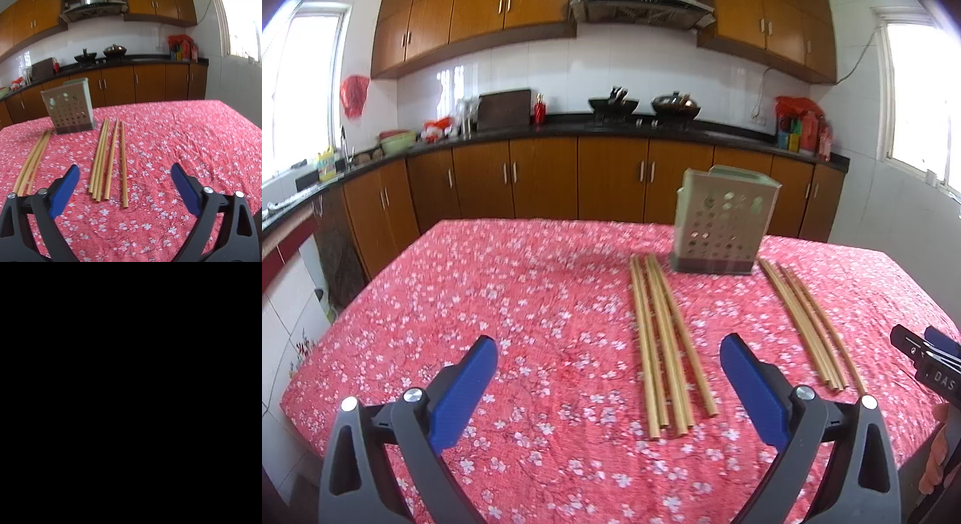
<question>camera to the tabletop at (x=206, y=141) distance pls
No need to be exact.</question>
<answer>about 279 mm</answer>
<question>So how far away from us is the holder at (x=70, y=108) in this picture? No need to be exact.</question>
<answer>about 310 mm</answer>
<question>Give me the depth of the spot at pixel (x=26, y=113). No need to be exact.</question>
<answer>about 1269 mm</answer>
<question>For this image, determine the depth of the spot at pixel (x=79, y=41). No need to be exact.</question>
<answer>about 1411 mm</answer>
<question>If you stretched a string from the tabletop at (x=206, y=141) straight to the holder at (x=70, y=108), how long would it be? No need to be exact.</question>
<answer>about 372 mm</answer>
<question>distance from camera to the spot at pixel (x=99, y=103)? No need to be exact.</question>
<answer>about 1472 mm</answer>
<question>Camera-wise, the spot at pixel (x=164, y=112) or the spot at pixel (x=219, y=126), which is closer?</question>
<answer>the spot at pixel (x=219, y=126)</answer>
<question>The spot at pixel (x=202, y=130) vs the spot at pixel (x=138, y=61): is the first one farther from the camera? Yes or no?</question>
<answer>no</answer>
